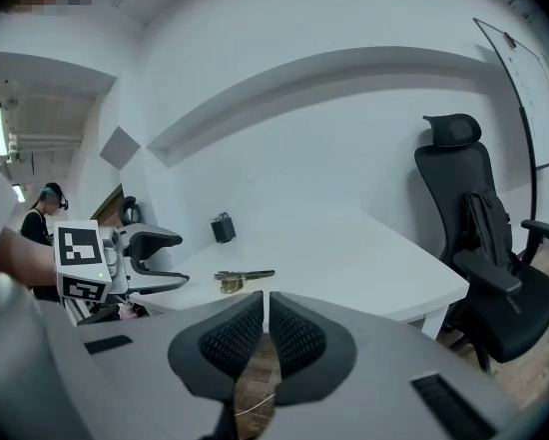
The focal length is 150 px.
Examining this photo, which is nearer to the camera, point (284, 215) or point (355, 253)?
point (355, 253)

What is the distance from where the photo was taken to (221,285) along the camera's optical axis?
39.1 centimetres

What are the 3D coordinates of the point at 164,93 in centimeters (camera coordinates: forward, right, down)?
(71.6, -78.0, -90.9)

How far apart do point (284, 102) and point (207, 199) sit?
2.657ft

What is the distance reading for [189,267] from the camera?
0.588 m

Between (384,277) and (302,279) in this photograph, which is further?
(302,279)

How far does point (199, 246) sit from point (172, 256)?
219mm

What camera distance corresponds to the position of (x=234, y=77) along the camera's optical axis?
613 mm

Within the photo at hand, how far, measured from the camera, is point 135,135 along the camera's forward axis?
76.0 centimetres

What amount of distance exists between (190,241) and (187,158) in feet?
2.145

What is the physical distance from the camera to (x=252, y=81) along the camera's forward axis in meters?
0.632

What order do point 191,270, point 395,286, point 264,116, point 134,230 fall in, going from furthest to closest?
point 264,116 > point 191,270 > point 395,286 > point 134,230

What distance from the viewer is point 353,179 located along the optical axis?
0.762m

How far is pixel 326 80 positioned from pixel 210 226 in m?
1.223

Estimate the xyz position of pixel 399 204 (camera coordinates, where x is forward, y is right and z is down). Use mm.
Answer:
(724, 713, -82)

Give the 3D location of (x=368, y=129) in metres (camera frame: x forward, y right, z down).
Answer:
(0.686, 0.529, -0.493)

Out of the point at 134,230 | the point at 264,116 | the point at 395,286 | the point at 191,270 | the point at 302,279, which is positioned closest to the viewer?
the point at 134,230

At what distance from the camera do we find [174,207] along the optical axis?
40.94 inches

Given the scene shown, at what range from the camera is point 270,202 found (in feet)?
2.931

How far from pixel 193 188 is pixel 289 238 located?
0.809m

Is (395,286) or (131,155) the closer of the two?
(395,286)

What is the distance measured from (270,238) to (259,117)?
0.720 m

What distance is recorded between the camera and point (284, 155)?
2.685 ft
